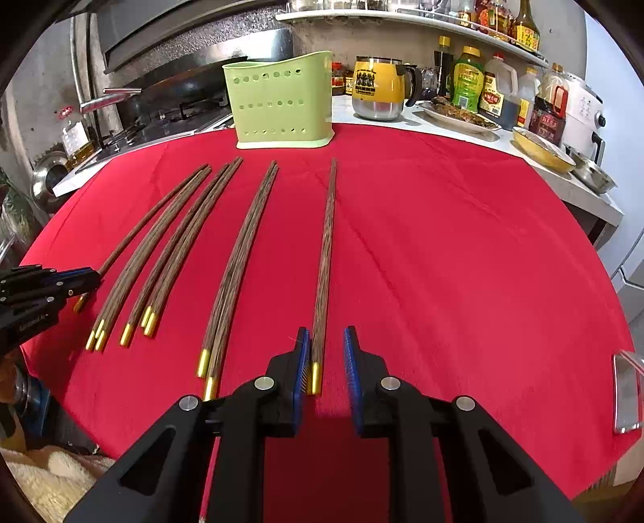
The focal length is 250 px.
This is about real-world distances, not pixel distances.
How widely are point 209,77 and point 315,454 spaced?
2.438 feet

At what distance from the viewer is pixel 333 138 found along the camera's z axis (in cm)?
32.4

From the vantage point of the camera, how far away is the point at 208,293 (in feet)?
0.51

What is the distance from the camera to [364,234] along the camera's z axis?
186mm

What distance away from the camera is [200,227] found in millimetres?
199

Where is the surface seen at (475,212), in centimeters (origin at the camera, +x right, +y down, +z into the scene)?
(14.8, -6.2, 20.6)

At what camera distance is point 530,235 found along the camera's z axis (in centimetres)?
18.5

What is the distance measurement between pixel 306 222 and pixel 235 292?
8.2 cm

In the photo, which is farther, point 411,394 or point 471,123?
point 471,123

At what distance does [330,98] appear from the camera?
279 millimetres

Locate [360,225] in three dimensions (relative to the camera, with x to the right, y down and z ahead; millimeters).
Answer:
(28, -39, 193)

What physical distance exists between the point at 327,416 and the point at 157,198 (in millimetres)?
302

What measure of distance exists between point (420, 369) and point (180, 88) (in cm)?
73.4

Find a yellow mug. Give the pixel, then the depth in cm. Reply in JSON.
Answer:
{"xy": [378, 91], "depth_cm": 34.8}

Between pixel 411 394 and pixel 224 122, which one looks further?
pixel 224 122

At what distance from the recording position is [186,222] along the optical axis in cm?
20.5

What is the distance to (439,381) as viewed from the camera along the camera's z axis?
0.372 ft

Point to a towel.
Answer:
(52, 479)

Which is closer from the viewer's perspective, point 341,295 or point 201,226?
point 341,295
